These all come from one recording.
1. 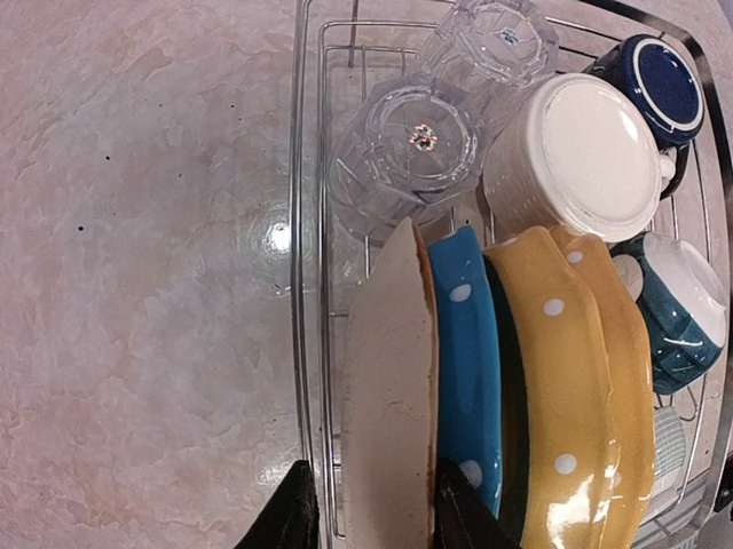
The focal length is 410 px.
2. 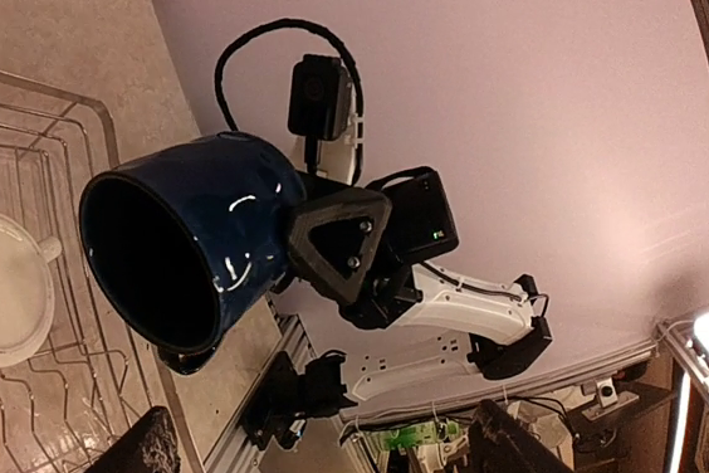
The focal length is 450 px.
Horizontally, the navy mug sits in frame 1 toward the right.
